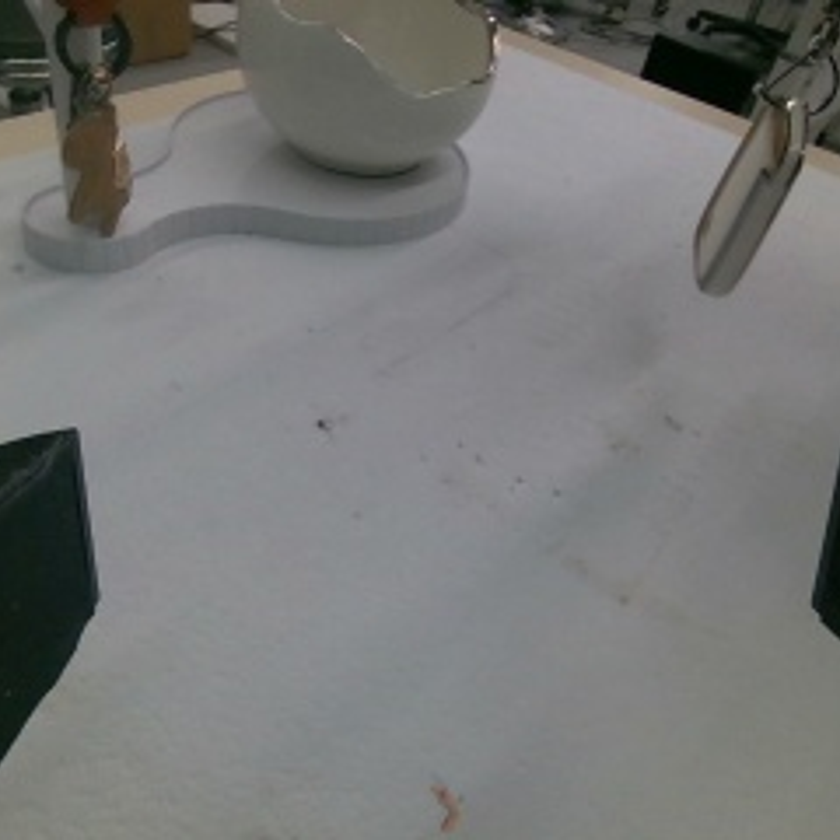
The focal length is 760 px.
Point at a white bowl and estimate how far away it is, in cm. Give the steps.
Location: (369, 71)
Opposite edges: (250, 87), (491, 87)
Size in the image = 491 − 250 = 241 px
Actual size ≈ 12.0 cm
Distance from the camera = focal length × actual size / size in the image = 760 × 12.0 / 241 = 37.8 cm
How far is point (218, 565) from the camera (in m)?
0.232
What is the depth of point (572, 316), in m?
0.365
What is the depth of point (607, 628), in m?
0.237
